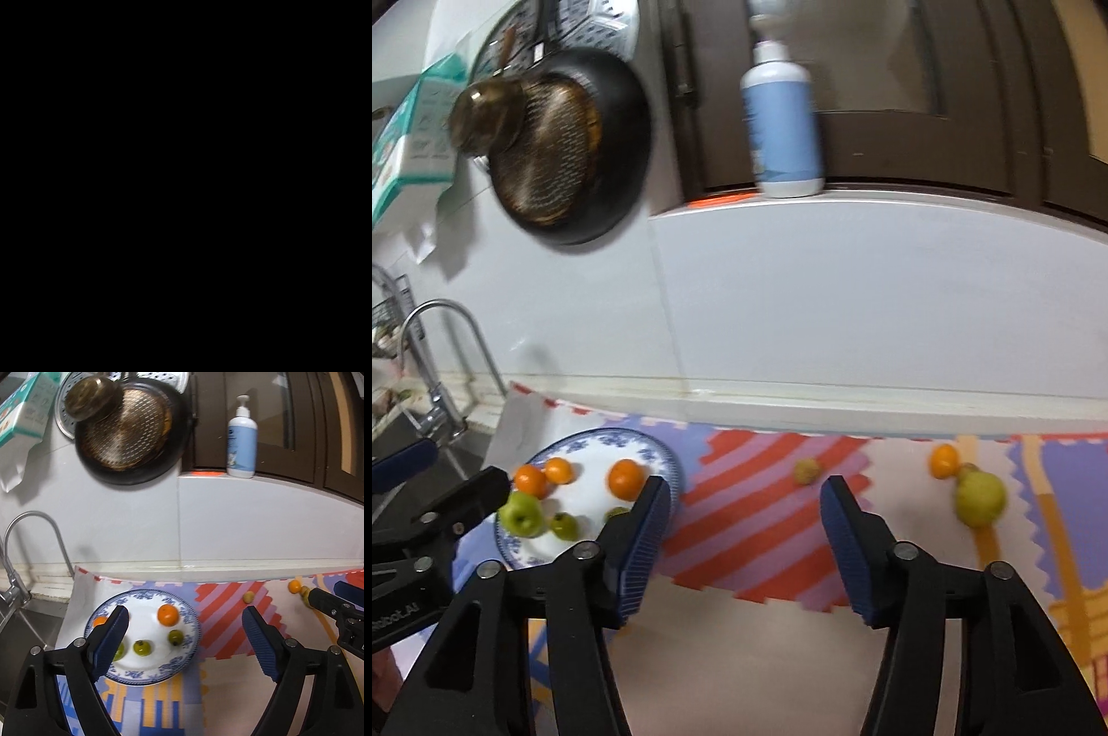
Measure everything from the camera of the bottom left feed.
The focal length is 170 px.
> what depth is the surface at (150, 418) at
210 millimeters
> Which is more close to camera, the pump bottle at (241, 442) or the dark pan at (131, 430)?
the dark pan
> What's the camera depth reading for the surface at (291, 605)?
328 millimeters
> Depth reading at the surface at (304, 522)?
339 millimeters
